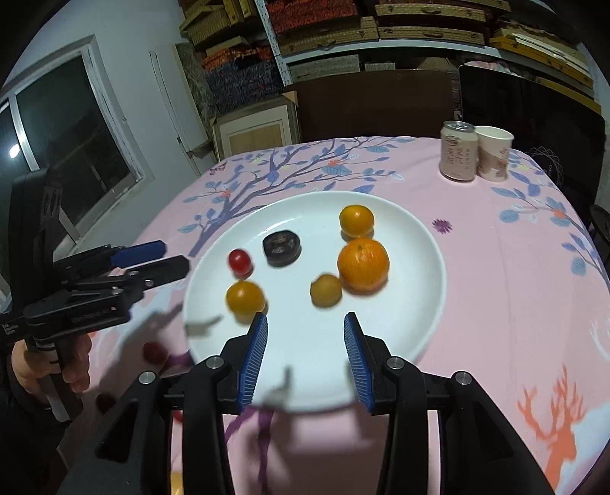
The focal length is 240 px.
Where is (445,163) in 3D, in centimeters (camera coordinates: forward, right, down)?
(31.0, 22.5, -15.5)

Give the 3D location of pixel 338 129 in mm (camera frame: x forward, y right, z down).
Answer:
(1120, 171, -701)

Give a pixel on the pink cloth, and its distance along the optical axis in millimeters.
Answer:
(495,266), 191 millimeters

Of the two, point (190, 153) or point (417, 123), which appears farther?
point (190, 153)

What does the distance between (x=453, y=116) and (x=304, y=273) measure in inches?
45.75

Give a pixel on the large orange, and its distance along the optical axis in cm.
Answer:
[362,264], 19.2 cm

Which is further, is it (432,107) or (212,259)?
(432,107)

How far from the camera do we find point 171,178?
124.6cm

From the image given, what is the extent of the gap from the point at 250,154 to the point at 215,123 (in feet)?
3.431

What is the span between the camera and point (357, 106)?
3.286 ft

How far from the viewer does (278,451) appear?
0.445ft

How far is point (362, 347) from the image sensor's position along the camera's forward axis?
8.5cm

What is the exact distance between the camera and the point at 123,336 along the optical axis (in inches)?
9.86

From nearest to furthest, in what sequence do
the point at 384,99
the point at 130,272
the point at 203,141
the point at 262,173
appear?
the point at 130,272, the point at 262,173, the point at 384,99, the point at 203,141

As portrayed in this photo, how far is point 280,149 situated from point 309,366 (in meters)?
0.543

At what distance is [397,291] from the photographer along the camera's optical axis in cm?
20.3

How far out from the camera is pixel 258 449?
0.139 meters

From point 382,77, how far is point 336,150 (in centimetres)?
81.4

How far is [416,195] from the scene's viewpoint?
1.010ft
